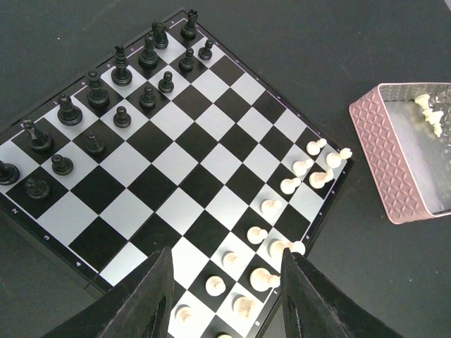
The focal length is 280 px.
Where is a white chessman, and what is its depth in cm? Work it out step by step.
Pixel: (334, 158)
Edge pixels: (326, 163), (351, 151)
Size in pixels = sqrt((351 - 326)^2 + (163 - 151)^2) = 28 px
Physical size ≈ 3.0 cm
Distance from the camera = focal length * physical size / size in pixels = 280 * 3.0 / 28 = 30.0 cm
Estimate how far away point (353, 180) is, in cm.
34.2
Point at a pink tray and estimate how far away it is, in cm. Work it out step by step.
Pixel: (421, 167)
Edge pixels: (400, 83), (400, 222)
Size in pixels = 222 - 83 = 139 px
Physical size ≈ 18.2 cm
Distance from the camera = focal length * physical size / size in pixels = 280 * 18.2 / 139 = 36.7 cm
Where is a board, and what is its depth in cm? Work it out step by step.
Pixel: (182, 179)
Edge pixels: (64, 88), (276, 274)
Size in pixels = sqrt((276 - 64)^2 + (274 - 88)^2) = 282 px
Physical size ≈ 26.3 cm
Distance from the camera = focal length * physical size / size in pixels = 280 * 26.3 / 282 = 26.1 cm
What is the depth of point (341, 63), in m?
0.404
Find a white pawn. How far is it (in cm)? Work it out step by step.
Pixel: (289, 186)
Edge pixels: (280, 187), (299, 185)
Size in pixels = sqrt((299 - 280)^2 + (187 - 185)^2) = 19 px
Physical size ≈ 1.9 cm
Distance from the camera = focal length * physical size / size in pixels = 280 * 1.9 / 19 = 28.0 cm
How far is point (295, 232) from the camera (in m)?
0.277
